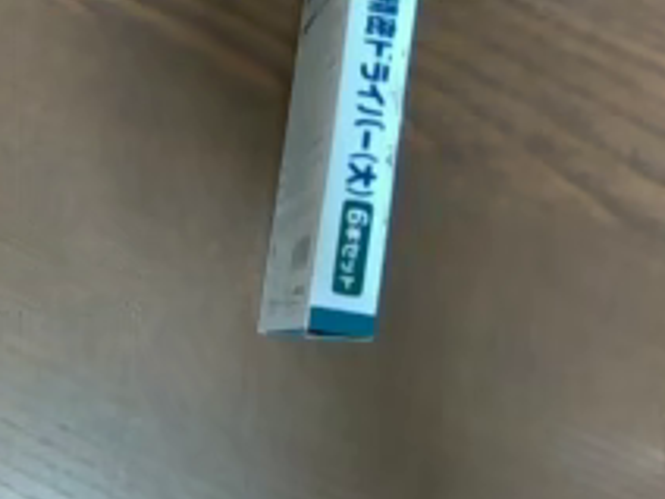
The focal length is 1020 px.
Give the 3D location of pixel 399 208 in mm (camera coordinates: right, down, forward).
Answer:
(23, -15, 390)

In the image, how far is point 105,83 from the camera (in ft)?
1.221

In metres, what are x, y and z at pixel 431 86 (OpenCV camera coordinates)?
(0.035, -0.061, 0.398)

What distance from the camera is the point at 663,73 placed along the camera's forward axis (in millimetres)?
418

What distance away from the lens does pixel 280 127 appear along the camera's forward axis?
1.260ft

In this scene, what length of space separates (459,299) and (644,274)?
7.1 cm

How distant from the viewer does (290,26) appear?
1.277 feet

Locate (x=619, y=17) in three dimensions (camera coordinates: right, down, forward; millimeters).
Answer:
(106, -88, 417)

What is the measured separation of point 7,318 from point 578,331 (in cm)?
21.1

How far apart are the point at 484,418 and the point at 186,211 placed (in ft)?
0.437

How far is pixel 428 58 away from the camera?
0.399m

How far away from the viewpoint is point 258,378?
37.3 centimetres

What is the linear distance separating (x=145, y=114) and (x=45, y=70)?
0.134 feet

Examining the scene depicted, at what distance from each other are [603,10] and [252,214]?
0.157 metres

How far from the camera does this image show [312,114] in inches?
13.52

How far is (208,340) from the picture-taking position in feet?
1.214

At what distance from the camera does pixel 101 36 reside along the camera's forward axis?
1.227ft
